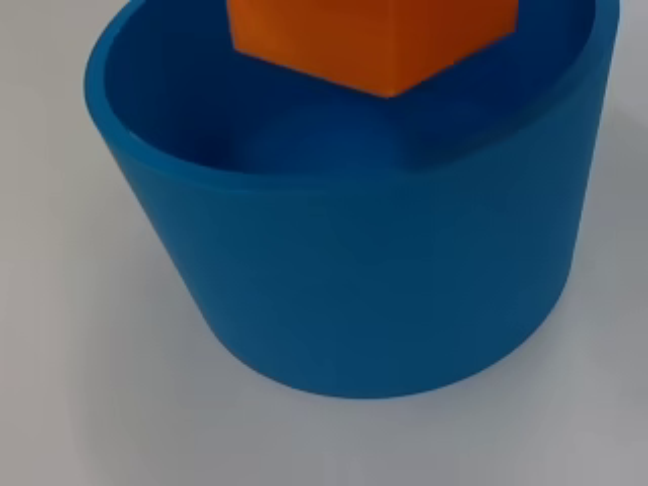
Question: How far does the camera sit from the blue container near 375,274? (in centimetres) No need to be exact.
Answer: The distance from the camera to the blue container near 375,274 is 17 cm.

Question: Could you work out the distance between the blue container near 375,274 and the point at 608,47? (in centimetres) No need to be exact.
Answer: The point at 608,47 lies at a distance from the blue container near 375,274 of about 9 cm.

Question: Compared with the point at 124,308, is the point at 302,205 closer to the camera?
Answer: yes

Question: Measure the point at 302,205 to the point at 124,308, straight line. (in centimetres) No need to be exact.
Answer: The distance from the point at 302,205 to the point at 124,308 is 15 cm.

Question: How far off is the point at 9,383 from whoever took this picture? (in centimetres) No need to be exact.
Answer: The range from the camera to the point at 9,383 is 25 cm.

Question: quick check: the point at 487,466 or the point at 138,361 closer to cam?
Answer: Of the point at 487,466 and the point at 138,361, nearest the camera position is the point at 487,466.

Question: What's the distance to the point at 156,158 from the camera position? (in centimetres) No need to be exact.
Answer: The distance between the lens and the point at 156,158 is 16 cm.

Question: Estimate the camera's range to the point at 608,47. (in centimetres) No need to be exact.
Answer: Looking through the camera, the point at 608,47 is about 17 cm away.

